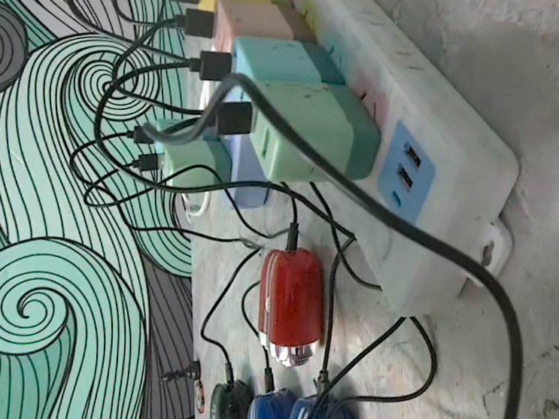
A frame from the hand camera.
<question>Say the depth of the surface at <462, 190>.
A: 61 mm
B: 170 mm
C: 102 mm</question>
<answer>B</answer>
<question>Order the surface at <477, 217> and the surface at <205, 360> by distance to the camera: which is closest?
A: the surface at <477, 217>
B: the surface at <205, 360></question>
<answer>A</answer>
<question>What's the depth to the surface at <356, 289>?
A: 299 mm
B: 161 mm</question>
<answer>A</answer>
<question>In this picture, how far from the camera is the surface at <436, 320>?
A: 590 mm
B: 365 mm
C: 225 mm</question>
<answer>C</answer>
